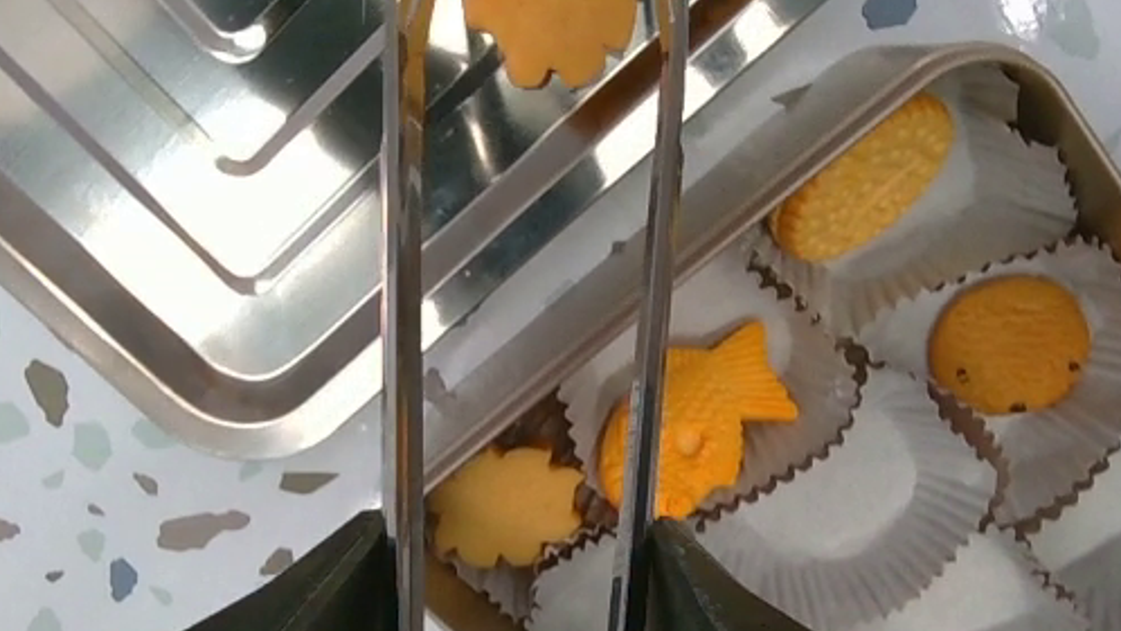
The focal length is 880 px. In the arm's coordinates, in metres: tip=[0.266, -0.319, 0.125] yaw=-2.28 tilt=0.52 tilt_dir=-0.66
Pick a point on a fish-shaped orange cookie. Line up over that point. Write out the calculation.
Fish-shaped orange cookie: at (723, 386)
Where the gripper would land: (533, 418)
Gap right in the picture: about 0.049 m
Gap up in the picture: about -0.005 m, ignoring height (the point only appears above the landing spot because of the viewpoint)
Picture right, in the arm's axes = (cos(yaw), sin(yaw)) = (cos(-2.28), sin(-2.28)) = (-0.651, -0.759)
Picture up, in the arm's axes = (-sin(yaw), cos(yaw)) = (0.759, -0.651)
Move = gap right * picture right + gap up * picture up = 0.049 * (-0.651, -0.759) + (-0.005) * (0.759, -0.651) = (-0.036, -0.034) m
Target = tip + move = (0.266, -0.319) + (-0.036, -0.034) = (0.230, -0.353) m
Length of the move = sqrt((-0.036)^2 + (-0.034)^2) = 0.050 m
Lined up before the move (within 0.02 m)? 0.050 >= 0.02, so no
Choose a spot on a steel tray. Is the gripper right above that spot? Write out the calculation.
Steel tray: at (104, 39)
Where the gripper would land: (533, 418)
Gap right in the picture: about -0.113 m
Gap up in the picture: about 0.082 m
Picture right, in the arm's axes = (cos(yaw), sin(yaw)) = (cos(-2.28), sin(-2.28)) = (-0.651, -0.759)
Picture up, in the arm's axes = (-sin(yaw), cos(yaw)) = (0.759, -0.651)
Move = gap right * picture right + gap up * picture up = -0.113 * (-0.651, -0.759) + 0.082 * (0.759, -0.651) = (0.136, 0.032) m
Target = tip + move = (0.266, -0.319) + (0.136, 0.032) = (0.402, -0.287) m
Length of the move = sqrt(0.136^2 + 0.032^2) = 0.140 m
Lined up (within 0.02 m)? 0.140 >= 0.02, so no
